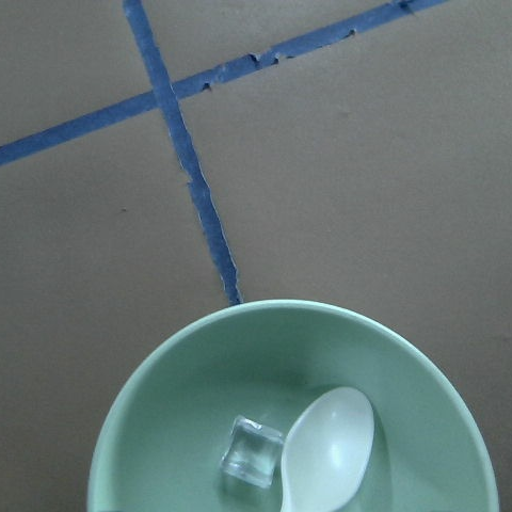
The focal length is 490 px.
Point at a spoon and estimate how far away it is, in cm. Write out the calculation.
Position in the image: (329, 442)
Endpoints: (283, 449), (370, 449)
Apparent size = 370 - 283 = 87 px
True size ~ 3.6 cm
Distance from the camera = focal length * true size / apparent size = 490 * 3.6 / 87 = 20.3 cm
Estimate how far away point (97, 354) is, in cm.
23.2
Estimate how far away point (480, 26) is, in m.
0.24
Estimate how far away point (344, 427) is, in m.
0.21
